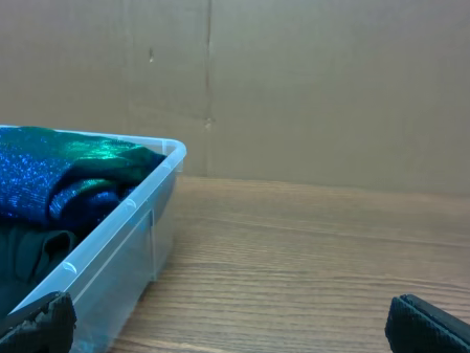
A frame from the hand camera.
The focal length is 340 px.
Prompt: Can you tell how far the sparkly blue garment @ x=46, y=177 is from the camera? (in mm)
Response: 258

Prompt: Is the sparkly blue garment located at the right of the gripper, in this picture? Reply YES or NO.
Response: NO

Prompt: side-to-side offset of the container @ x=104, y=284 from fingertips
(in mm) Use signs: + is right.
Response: -96

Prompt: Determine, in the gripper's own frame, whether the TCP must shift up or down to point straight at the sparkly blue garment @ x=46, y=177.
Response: down

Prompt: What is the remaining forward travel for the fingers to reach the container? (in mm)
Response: 129

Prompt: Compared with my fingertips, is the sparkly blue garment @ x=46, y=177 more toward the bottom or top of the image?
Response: top

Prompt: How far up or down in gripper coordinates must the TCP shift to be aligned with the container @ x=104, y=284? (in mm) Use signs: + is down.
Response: 102

